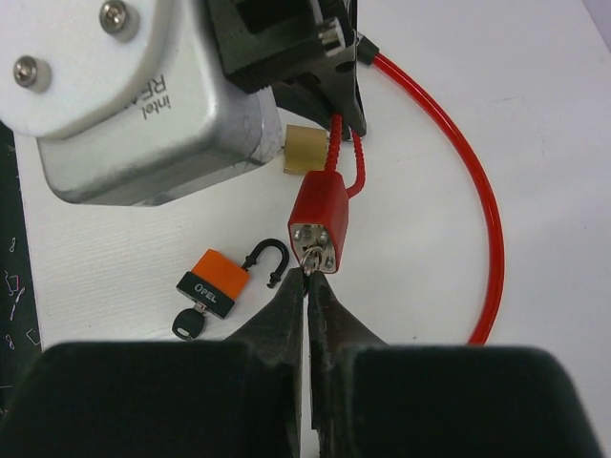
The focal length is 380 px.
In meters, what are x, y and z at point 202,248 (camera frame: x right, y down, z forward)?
(-0.092, 0.013, 0.323)

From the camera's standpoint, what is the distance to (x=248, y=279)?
0.322 metres

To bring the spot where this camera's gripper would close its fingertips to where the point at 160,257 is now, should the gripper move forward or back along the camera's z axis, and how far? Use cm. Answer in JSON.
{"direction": "forward", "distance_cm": 16.6}

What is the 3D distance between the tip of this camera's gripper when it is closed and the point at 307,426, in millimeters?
56

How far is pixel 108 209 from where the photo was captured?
1.043ft

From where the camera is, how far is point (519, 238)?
0.387 metres

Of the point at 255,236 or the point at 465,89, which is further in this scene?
the point at 465,89

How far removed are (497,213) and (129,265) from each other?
353 millimetres

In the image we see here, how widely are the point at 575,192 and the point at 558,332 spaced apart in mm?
164

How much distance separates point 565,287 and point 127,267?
42.2 cm

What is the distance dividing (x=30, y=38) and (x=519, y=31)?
1.858ft

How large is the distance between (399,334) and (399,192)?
138 mm

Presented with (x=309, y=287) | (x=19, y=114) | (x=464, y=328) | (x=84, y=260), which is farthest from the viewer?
(x=464, y=328)

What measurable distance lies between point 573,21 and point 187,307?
602mm

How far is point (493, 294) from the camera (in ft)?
1.166

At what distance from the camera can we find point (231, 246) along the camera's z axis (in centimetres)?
32.8

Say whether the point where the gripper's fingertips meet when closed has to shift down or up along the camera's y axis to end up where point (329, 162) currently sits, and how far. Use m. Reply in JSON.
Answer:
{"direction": "up", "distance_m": 0.050}

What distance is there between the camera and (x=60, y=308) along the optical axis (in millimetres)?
290

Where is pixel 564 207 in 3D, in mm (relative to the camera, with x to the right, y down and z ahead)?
(283, -29, 410)

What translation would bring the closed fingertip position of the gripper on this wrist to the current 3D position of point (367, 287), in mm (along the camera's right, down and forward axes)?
(54, 31, 192)

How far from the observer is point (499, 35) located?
1.525ft

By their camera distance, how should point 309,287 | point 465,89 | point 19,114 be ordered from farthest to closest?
point 465,89, point 309,287, point 19,114

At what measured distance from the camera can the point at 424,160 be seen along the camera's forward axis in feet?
1.284

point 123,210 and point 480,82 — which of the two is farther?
point 480,82

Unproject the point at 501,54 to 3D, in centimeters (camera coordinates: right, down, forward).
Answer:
(23.8, -22.0, 45.6)

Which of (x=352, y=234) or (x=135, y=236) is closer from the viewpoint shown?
(x=135, y=236)

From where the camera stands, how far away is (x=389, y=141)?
0.390m
